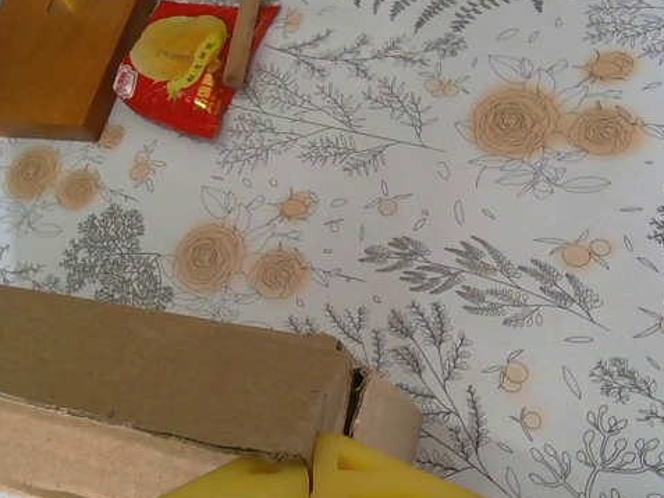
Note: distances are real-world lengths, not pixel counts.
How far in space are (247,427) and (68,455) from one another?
0.04 m

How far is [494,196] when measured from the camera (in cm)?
26.8

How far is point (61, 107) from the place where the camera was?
332mm

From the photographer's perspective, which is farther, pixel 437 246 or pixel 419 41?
pixel 419 41

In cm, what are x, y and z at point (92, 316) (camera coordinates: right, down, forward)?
(-5.5, 1.6, 12.2)

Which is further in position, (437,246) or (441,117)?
(441,117)

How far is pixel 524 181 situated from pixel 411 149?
0.06m

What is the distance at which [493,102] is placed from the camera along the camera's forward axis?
0.29 meters

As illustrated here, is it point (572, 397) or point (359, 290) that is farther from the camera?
point (359, 290)

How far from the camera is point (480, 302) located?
0.25 meters

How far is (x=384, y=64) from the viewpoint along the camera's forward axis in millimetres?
314

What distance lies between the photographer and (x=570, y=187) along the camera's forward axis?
0.26 m

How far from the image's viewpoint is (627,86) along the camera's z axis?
0.909 ft

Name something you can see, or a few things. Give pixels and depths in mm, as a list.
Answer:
- paper box [92,359]: 106 mm

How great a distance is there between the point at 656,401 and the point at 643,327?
30 millimetres

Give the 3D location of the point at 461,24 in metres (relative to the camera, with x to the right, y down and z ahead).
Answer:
(0.073, -0.128, 0.314)

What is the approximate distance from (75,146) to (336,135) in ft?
0.56

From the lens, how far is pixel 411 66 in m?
0.31
